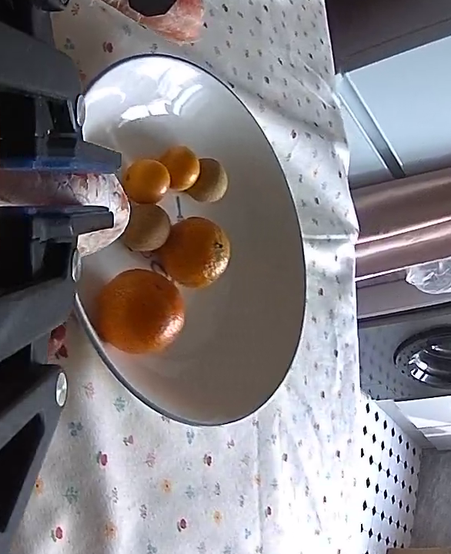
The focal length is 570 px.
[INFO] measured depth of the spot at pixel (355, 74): 106.5cm
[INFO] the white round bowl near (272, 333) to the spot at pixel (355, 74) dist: 85.8cm
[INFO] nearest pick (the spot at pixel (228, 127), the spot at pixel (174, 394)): the spot at pixel (174, 394)
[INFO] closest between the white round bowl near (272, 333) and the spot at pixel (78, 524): the spot at pixel (78, 524)
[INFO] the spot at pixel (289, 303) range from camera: 37.7cm
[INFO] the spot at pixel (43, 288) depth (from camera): 8.9cm
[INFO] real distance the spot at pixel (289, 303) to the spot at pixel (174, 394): 12.2cm
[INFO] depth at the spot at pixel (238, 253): 37.7cm
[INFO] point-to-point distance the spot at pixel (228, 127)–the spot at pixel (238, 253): 8.3cm
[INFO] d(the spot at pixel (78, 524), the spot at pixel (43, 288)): 20.7cm
